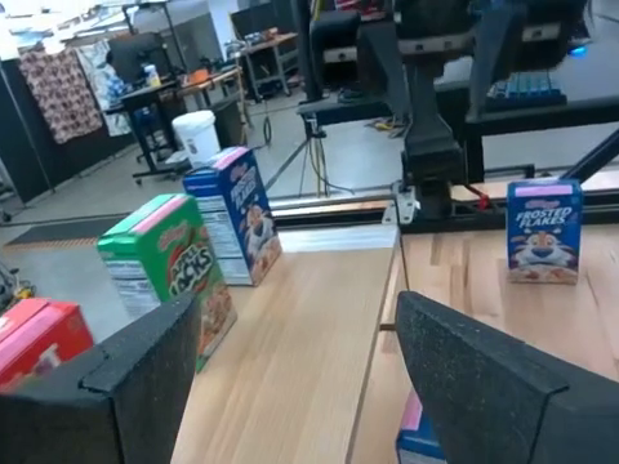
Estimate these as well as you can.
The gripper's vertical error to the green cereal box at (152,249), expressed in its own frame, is 2.0 inches down.
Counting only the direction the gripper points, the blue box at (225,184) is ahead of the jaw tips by 10.5 inches.
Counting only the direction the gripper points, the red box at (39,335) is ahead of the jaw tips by 2.8 inches.
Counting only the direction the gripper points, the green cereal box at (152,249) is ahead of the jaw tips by 6.6 inches.
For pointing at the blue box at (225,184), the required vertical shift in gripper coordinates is down.
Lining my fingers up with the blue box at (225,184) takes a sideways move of 1.7 inches to the left.
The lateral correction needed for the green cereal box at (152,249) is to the left.
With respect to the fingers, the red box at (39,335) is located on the left.
